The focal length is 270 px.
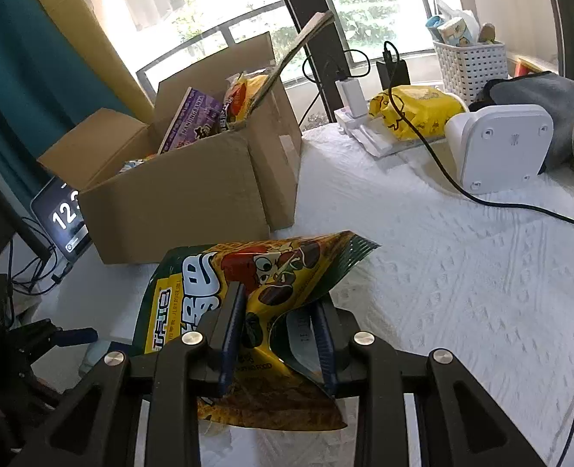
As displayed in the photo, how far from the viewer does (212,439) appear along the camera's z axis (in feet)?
0.502

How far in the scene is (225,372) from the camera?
7.2 centimetres

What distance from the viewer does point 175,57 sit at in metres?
1.491

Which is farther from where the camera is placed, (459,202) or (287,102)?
(287,102)

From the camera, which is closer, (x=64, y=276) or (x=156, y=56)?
(x=64, y=276)

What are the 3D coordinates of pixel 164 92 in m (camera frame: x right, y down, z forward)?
(-0.246, -0.283, 0.441)

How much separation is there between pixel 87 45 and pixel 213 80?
28.0 cm

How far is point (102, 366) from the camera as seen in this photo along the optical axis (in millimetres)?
60

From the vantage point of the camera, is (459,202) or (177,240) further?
(177,240)

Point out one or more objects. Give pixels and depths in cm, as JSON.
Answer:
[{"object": "snack bag", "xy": [240, 266], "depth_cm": 13.3}]

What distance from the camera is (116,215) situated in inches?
10.53

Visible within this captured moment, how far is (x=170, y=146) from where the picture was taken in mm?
291

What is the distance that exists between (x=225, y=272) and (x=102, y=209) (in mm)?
237

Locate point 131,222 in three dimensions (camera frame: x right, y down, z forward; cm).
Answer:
(-17.7, -1.1, 26.7)

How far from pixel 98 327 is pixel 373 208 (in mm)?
374

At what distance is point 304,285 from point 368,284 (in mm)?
118

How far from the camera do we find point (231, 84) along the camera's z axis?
365mm

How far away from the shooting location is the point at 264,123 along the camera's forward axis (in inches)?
9.51
